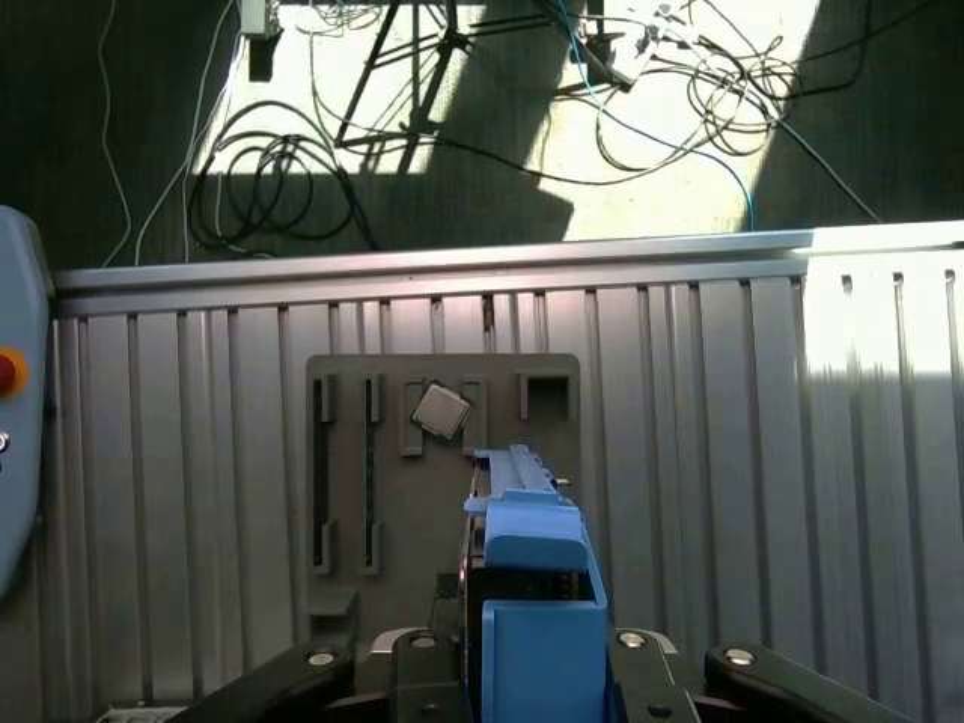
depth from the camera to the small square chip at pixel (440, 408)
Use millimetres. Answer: That's 439 mm.
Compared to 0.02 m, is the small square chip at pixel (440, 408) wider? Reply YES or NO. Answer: YES
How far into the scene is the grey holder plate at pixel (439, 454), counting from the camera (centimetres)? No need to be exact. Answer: Roughly 45 cm.
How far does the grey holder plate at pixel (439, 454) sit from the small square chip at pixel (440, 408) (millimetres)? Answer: Approximately 35 mm.
